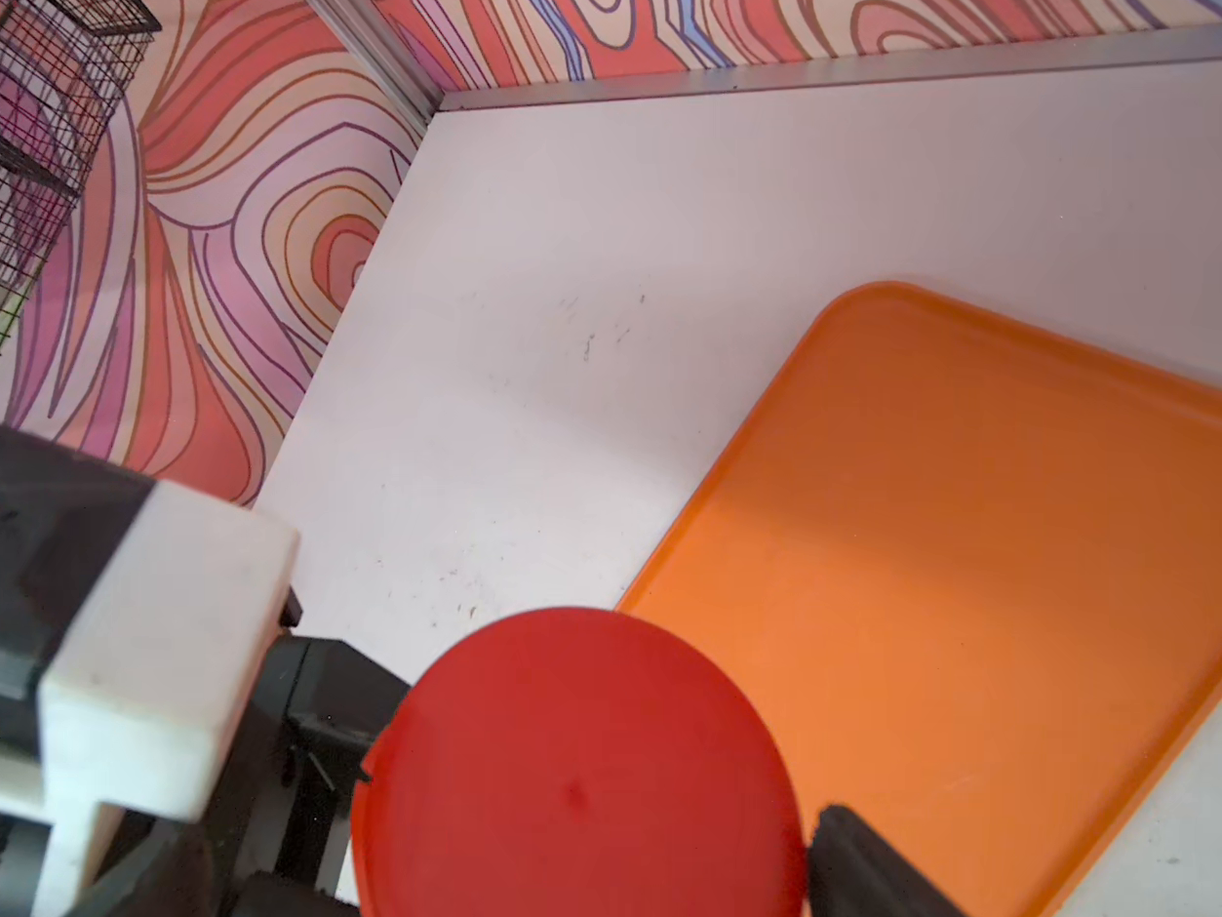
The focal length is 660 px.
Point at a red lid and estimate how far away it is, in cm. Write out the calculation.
Pixel: (582, 860)
Edge pixels: (353, 835), (800, 830)
Size in the image = sqrt((800 - 353)^2 + (835 - 830)^2) = 447 px
Actual size ≈ 6.3 cm
Depth = focal length * actual size / size in the image = 660 * 6.3 / 447 = 9.3 cm
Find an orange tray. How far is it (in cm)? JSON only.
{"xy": [999, 539], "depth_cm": 31.9}
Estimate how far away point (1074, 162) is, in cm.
35.6
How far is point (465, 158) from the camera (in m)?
0.660
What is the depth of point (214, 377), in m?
0.684
